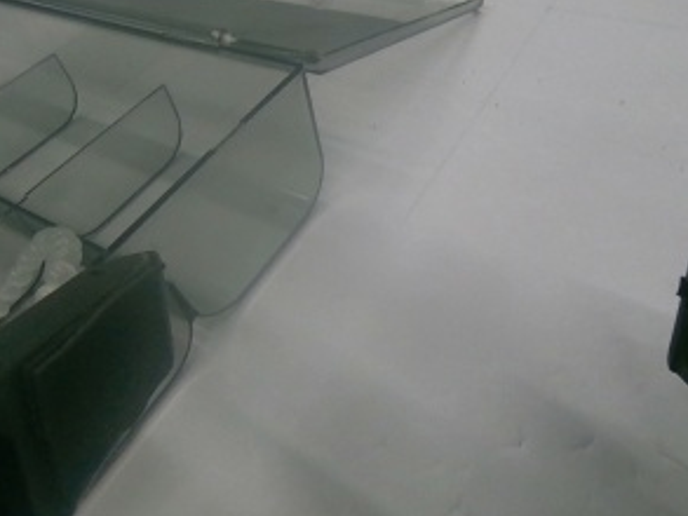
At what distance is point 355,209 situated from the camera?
0.519 ft

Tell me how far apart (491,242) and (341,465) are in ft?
0.237

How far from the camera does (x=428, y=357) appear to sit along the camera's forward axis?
124mm

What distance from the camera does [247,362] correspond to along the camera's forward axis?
131 mm

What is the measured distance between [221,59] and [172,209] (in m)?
0.060

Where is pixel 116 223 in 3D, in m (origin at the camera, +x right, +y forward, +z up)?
(-0.074, 0.171, 0.011)

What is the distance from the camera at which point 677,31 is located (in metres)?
0.190

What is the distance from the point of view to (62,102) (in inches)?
8.37

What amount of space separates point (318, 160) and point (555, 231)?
72mm

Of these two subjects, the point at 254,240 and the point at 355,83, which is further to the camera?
the point at 355,83

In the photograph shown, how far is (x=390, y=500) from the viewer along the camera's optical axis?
10.6 centimetres

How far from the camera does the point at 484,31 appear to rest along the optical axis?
0.686ft

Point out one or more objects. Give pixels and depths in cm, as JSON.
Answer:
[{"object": "beads", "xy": [22, 280], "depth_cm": 16.0}]

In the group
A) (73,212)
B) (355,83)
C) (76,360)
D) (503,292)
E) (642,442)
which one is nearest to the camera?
(76,360)

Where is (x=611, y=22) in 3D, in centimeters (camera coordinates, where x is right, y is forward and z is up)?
(10.9, 20.0, 9.7)

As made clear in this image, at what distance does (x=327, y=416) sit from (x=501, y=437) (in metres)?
0.039

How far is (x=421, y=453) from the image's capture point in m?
0.110

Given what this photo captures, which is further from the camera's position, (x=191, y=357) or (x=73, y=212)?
(x=73, y=212)
